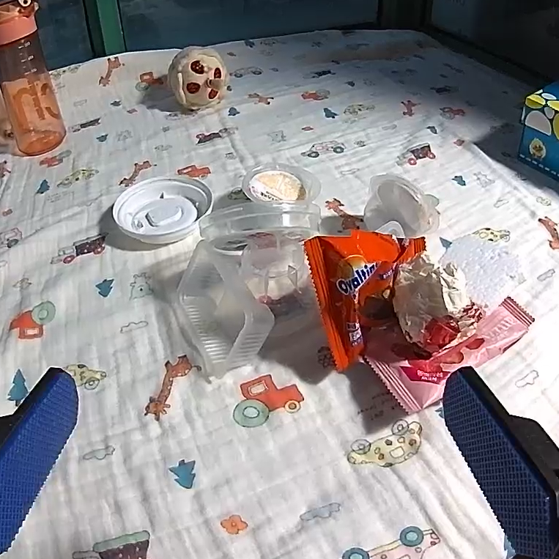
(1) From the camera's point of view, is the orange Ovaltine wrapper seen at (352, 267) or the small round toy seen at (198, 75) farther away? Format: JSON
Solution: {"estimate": "small round toy"}
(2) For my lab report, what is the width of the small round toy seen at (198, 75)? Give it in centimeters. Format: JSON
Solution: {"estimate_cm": 8.2}
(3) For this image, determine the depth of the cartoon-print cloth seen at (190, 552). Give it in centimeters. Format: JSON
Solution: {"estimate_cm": 20.3}
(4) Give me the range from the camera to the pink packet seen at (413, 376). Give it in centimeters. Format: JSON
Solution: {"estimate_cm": 25.3}
